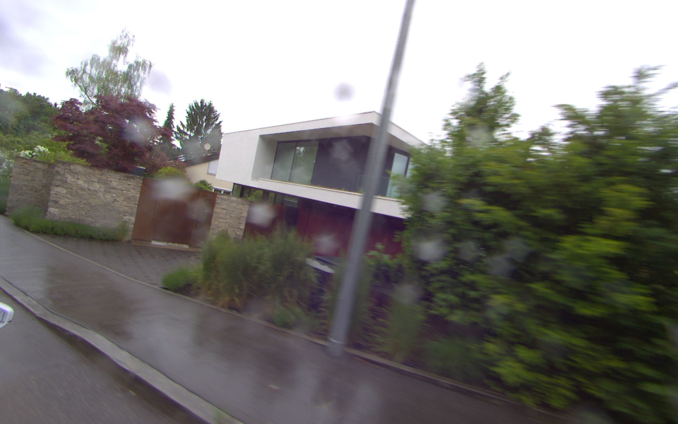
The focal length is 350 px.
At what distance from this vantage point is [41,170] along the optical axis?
1254 cm

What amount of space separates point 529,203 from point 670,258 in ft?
3.39

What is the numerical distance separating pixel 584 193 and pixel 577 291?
80cm

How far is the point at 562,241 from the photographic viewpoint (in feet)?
9.75

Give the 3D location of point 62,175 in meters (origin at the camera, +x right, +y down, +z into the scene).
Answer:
(-8.09, -1.30, 10.13)

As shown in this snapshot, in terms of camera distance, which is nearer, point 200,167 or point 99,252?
point 99,252

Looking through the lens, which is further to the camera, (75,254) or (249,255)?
(75,254)

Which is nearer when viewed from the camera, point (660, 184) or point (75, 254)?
point (660, 184)

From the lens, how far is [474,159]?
3.76 meters

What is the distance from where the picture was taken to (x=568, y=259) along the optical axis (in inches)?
101

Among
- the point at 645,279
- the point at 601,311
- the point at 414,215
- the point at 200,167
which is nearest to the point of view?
the point at 601,311

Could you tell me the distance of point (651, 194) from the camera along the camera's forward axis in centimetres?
276

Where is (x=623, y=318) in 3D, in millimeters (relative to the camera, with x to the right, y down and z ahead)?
(2121, 702, 2616)

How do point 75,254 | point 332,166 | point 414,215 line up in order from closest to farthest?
point 414,215, point 75,254, point 332,166

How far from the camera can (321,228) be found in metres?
13.3

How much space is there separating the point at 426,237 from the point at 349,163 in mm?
11040

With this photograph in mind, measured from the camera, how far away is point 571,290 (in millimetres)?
2737

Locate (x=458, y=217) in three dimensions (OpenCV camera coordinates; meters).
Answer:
(1.26, -0.04, 3.71)

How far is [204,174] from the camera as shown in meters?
38.2

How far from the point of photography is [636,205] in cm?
242

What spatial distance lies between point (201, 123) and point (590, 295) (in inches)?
2272

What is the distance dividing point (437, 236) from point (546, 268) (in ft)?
5.76

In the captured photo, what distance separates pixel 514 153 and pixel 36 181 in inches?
614
